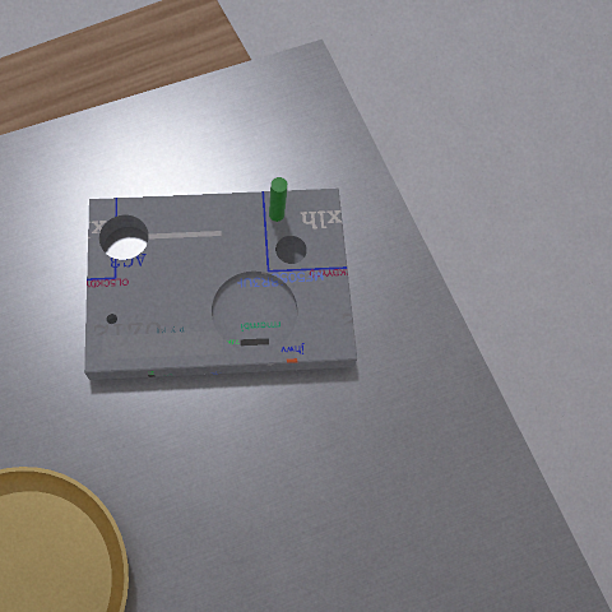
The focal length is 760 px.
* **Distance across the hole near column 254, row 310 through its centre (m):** 0.039 meters
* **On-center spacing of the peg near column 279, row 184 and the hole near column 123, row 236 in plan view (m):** 0.073 meters
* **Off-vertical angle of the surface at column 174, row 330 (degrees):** 90°
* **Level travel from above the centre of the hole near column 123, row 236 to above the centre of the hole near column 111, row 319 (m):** 0.041 meters
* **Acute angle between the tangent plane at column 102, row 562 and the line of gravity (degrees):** 89°
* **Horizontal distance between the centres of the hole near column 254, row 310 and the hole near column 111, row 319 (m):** 0.064 meters
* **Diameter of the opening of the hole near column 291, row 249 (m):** 0.015 meters
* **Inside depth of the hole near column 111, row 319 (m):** 0.005 meters
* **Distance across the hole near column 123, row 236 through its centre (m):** 0.023 meters
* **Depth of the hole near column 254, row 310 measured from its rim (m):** 0.004 meters
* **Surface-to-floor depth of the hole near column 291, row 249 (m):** 0.009 meters
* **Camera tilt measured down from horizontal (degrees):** 68°
